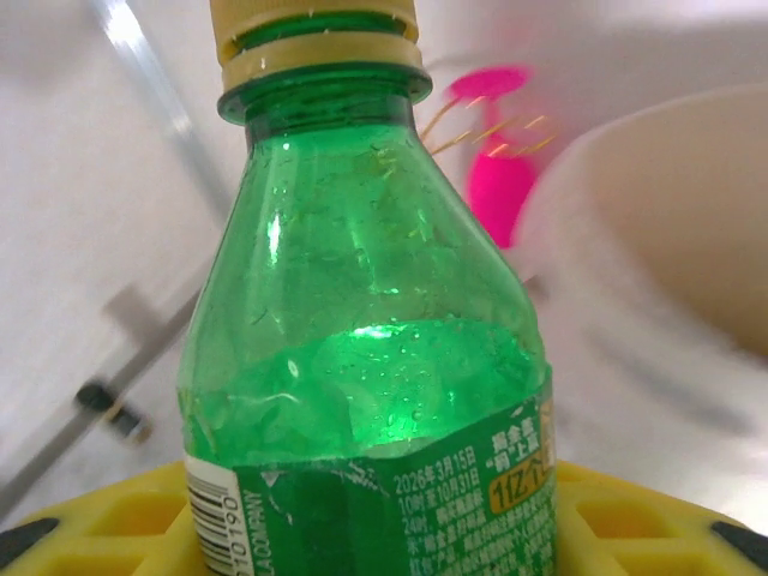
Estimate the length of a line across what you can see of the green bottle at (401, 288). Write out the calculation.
Real size ≈ 4.7 cm
Edge pixels: (204, 288), (523, 288)
Apparent size = 523 - 204 = 319 px
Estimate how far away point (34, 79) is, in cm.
60.3
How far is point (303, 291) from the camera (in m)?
0.061
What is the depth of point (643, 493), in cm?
7.1
